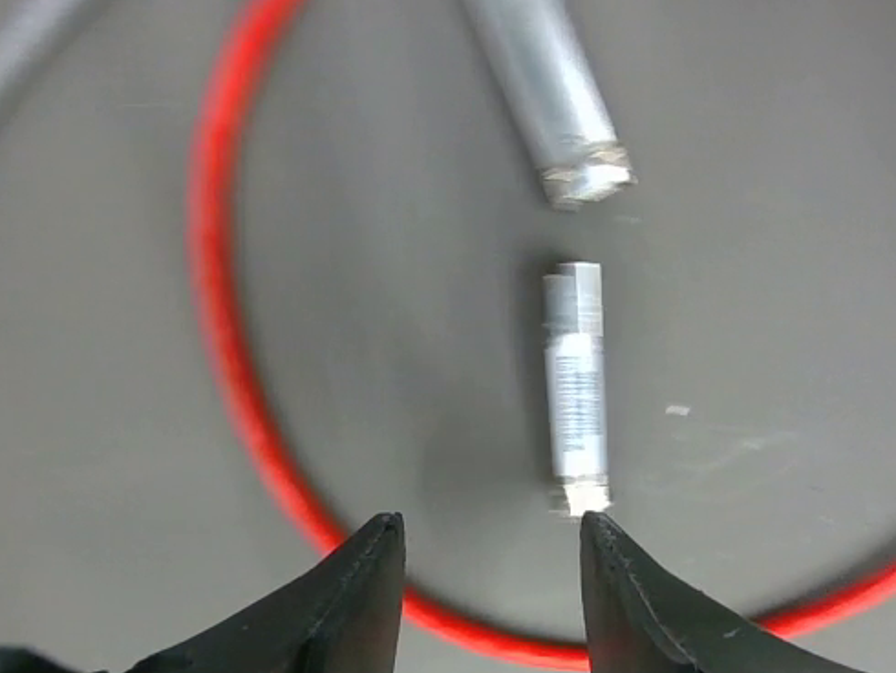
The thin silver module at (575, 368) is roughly 12 mm across.
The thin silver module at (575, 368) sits 153 mm from the camera.
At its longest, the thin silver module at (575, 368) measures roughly 56 mm.
